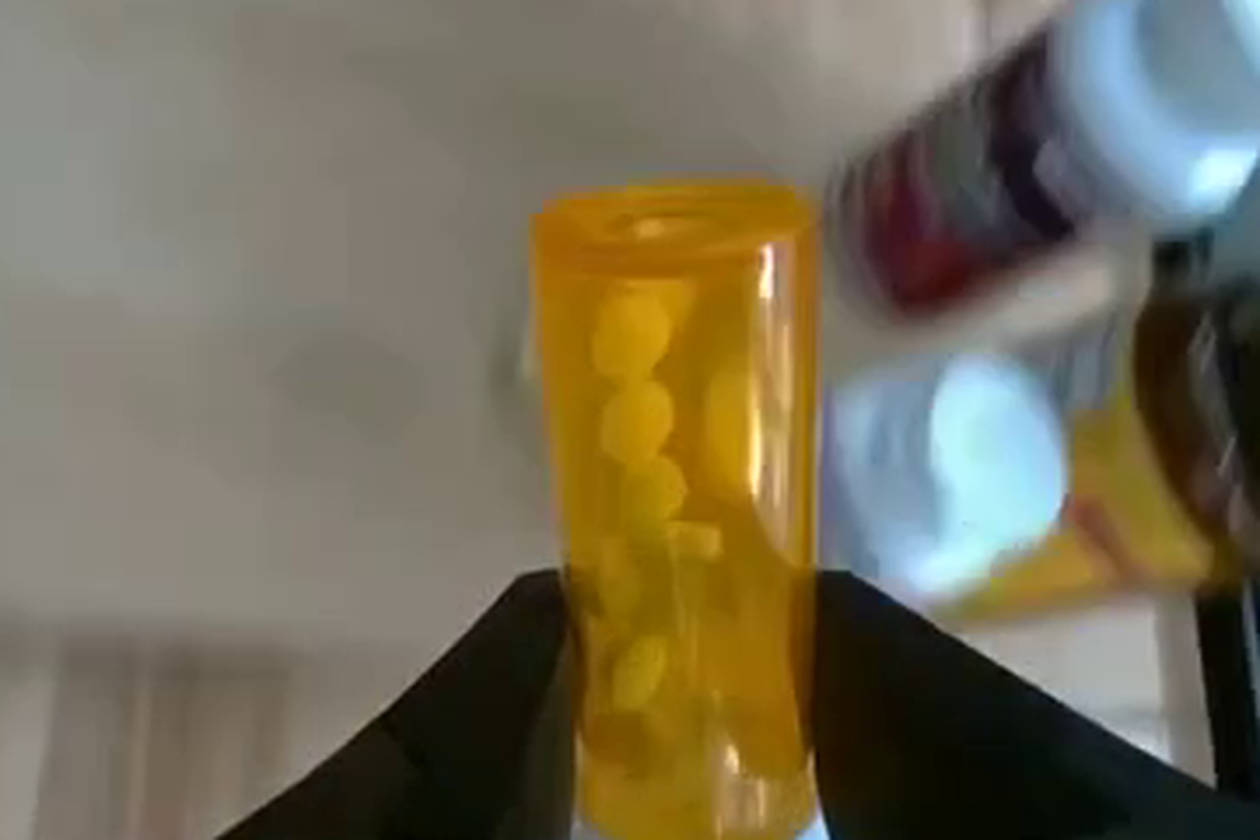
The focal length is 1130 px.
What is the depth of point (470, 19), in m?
0.299
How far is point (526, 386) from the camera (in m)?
0.276
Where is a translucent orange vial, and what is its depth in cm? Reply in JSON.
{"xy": [677, 267], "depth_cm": 8.5}
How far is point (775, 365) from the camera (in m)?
0.089
